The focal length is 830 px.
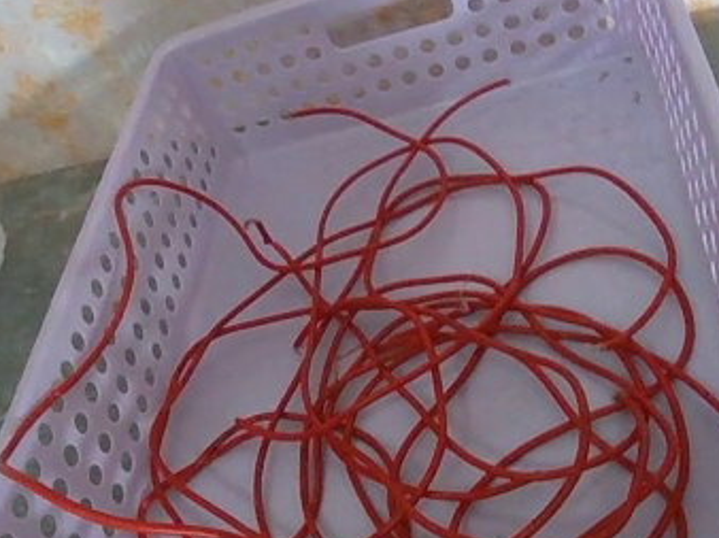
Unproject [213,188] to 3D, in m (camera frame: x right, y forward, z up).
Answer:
(-0.082, 0.466, 0.045)

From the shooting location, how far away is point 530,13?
428 mm

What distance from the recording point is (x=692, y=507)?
0.26 meters

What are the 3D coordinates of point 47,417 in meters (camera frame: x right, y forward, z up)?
(-0.116, 0.302, -0.055)

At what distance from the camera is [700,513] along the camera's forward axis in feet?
0.85

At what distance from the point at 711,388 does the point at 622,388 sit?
0.096 feet

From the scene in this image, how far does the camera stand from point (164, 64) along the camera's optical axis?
44.9 centimetres

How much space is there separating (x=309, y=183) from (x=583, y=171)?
152 millimetres

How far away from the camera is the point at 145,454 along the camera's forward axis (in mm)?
350

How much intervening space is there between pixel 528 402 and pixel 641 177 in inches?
4.80

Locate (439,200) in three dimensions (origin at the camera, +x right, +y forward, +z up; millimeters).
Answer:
(37, 390, 31)

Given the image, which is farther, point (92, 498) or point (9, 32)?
point (9, 32)

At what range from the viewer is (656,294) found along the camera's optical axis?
32.5 cm

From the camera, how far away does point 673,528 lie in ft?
0.86

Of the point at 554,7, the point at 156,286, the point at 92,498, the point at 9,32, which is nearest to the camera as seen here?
the point at 92,498

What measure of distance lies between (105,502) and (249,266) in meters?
0.14

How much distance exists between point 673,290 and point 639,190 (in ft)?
0.19

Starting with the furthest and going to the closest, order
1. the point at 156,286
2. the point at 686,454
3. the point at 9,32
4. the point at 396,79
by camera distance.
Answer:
the point at 9,32 → the point at 396,79 → the point at 156,286 → the point at 686,454

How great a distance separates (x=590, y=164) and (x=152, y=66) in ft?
0.76

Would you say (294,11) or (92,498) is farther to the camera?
(294,11)

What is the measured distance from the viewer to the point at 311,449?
33.1cm

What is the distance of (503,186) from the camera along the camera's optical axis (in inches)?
15.72

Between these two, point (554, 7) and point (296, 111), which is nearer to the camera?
point (554, 7)
